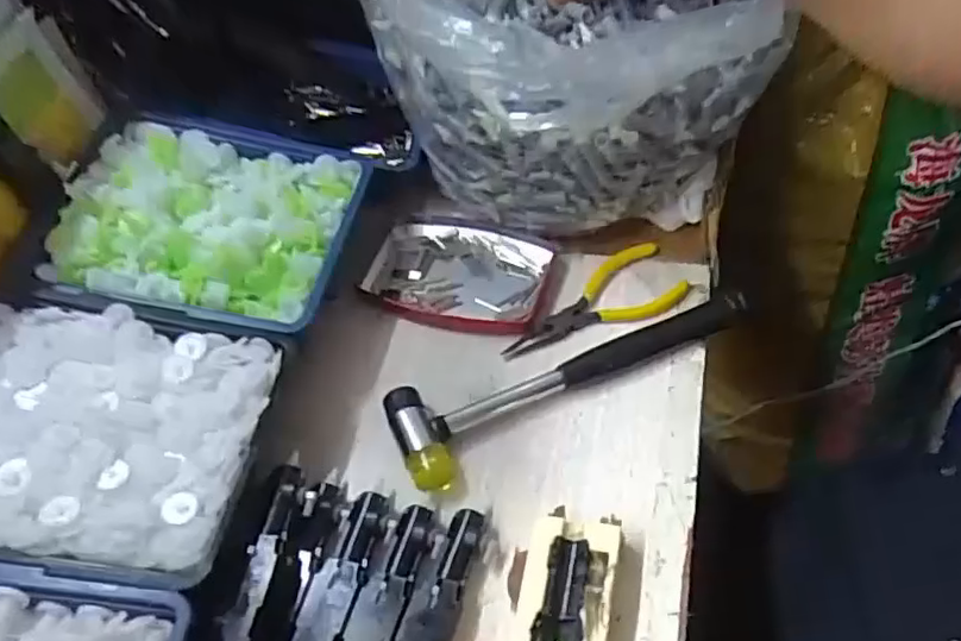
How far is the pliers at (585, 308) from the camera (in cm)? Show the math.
Opposite edges: (504, 349), (692, 286)
True span parallel to the image plane ≈ 12.9 cm
Span in pixels = √((692 − 504)² + (349 − 286)²) = 198 px
Focal length ≈ 720 px
Depth = focal length × true span ÷ span in pixels = 720 × 12.9 ÷ 198 = 46.9 cm
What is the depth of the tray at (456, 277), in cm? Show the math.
Opposite edges: (372, 261), (546, 299)
True span parallel to the image plane ≈ 11.9 cm
Span in pixels = √((546 − 372)² + (299 − 261)²) = 178 px
Depth = focal length × true span ÷ span in pixels = 720 × 11.9 ÷ 178 = 48.1 cm
